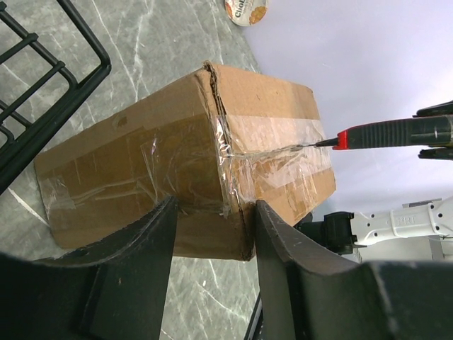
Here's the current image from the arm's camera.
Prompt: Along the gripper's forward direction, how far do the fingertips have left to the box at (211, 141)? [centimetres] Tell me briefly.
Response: Approximately 1.2cm.

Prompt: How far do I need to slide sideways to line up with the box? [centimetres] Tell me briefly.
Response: That's 0.1cm to the left.

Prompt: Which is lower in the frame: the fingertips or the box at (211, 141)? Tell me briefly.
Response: In the frame, the fingertips appear lower than the box at (211, 141).

